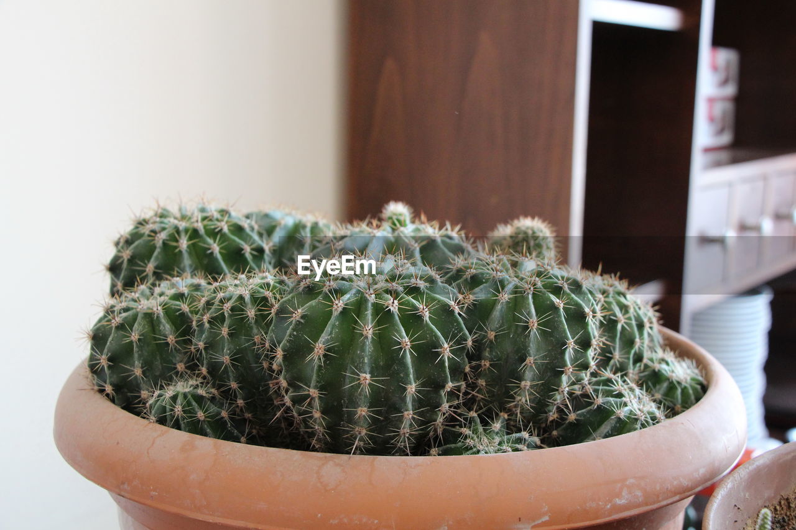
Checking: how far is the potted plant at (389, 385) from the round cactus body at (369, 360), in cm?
1.4 cm
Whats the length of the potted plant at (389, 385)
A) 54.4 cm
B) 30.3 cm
B) 30.3 cm
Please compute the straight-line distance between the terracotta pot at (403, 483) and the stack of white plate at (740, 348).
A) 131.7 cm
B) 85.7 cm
B) 85.7 cm
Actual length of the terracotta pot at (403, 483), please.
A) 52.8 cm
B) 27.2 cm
B) 27.2 cm
